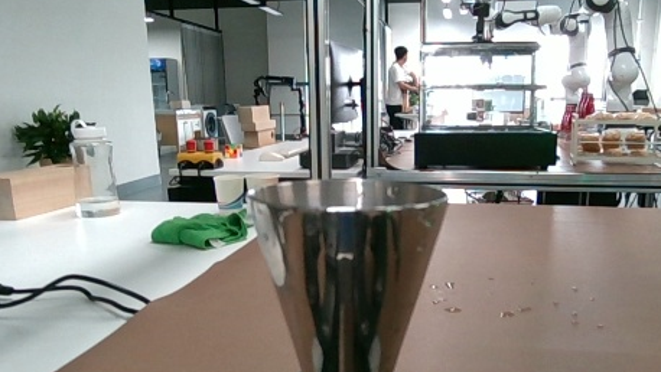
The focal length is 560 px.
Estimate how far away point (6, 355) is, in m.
0.56
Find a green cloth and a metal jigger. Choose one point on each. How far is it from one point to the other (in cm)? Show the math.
Green cloth: at (202, 231), depth ≈ 99.6 cm
Metal jigger: at (347, 244), depth ≈ 11.5 cm
Difference in the image plane ≈ 31.9 cm
Depth difference = 99.6 - 11.5 = 88.1 cm
Distance = √(difference in the image plane² + depth difference²) = √(31.9² + 88.1²) = 93.7 cm
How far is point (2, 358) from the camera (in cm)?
55.7
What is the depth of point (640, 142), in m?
2.02
